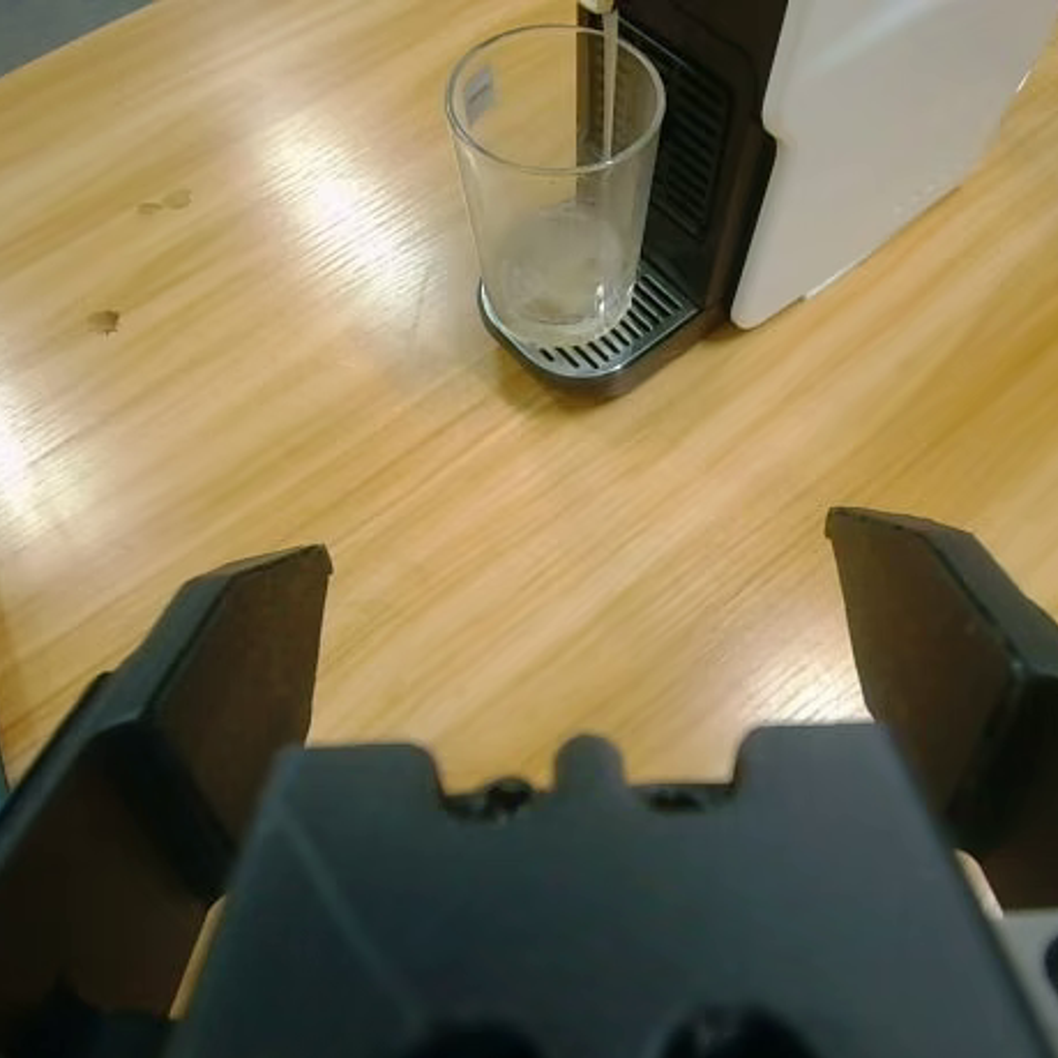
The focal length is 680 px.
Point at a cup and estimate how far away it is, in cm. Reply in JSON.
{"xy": [554, 178], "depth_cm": 21.5}
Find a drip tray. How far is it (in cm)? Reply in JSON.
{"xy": [591, 367], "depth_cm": 28.9}
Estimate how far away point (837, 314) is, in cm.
33.3
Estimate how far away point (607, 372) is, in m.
0.289
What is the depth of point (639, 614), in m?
0.278
